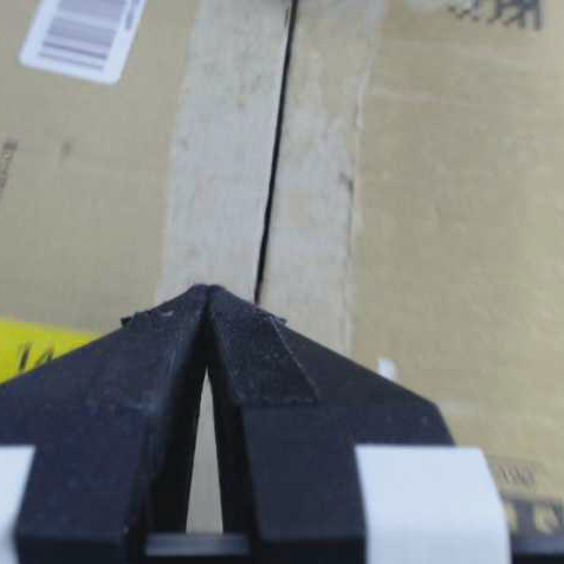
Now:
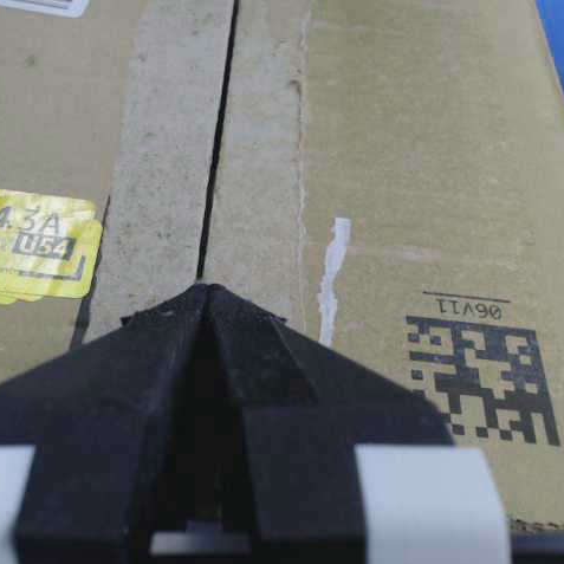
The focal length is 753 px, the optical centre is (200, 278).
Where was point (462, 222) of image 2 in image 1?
[509, 369]
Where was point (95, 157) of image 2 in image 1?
[136, 283]
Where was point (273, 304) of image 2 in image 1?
hidden
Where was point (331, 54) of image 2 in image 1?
[388, 135]
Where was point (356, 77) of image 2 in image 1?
[412, 167]
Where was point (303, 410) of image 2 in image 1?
on the gripper
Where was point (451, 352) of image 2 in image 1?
hidden
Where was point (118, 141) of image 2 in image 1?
[160, 260]
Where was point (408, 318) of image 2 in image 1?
hidden
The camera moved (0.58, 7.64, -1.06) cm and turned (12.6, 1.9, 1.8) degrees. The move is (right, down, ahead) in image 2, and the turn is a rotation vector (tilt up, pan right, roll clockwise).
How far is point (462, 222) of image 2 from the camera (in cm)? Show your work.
In image 1: (509, 369)
Lens distortion: small
Corrected for the turn = (509, 369) rotated by (-12.6, -1.9, -1.8) degrees = (500, 532)
Parallax in y = 532 - 222 = 310 px
Pixels from centre = 532 - 278 = 254 px
Depth = (focal length · move down - pixels from centre · move ahead) / parallax = (753 · 7.64 - 254 · (-1.06)) / 310 = (5752.92 - (-269.24)) / 310 = 6022.16 / 310 = 19.4 cm
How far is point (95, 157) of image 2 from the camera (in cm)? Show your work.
In image 1: (136, 283)
Lens distortion: small
Corrected for the turn = (136, 283) rotated by (-12.6, -1.9, -1.8) degrees = (111, 454)
Parallax in y = 454 - 157 = 297 px
Pixels from centre = 454 - 278 = 176 px
Depth = (focal length · move down - pixels from centre · move ahead) / parallax = (753 · 7.64 - 176 · (-1.06)) / 297 = (5752.92 - (-186.56)) / 297 = 5939.48 / 297 = 20.0 cm
